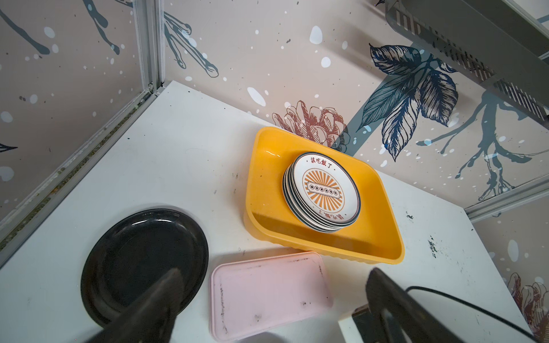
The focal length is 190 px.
fingertips to the yellow plastic bin seen at [369, 242], forward component along the gripper's pointing direction only in centimetres?
Answer: 27.4 cm.
distance from camera to the black plate seen at [157, 241] in centimetres?
Answer: 29.3 cm.
The yellow plastic bin seen at [369, 242] is on the left or the right of the end effector?
Answer: Right.
Where is the black plate seen at [157, 241] left-right relative to the gripper fingers, and how far in centimetres?
Answer: 17.3 cm left.
gripper has to go left to reach the top plate seen at [324, 183]?
Answer: No.
